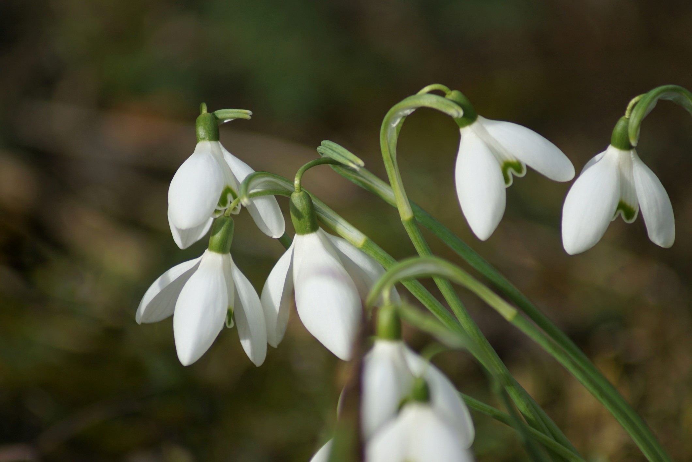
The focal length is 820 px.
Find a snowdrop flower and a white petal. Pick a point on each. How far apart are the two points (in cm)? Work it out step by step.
Snowdrop flower: pixel (318, 284), depth ~ 13.5 cm
White petal: pixel (326, 295), depth ~ 13.4 cm
Difference across the image ~ 0.2 cm
Depth difference = 13.5 - 13.4 = 0.1 cm
Total distance = sqrt(difference across the image**2 + depth difference**2) = sqrt(0.2**2 + 0.1**2) = 0.2 cm
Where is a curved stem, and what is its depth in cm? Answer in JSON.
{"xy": [309, 166], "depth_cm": 14.2}
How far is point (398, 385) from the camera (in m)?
0.115
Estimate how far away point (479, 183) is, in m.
0.140
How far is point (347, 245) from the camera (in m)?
0.146
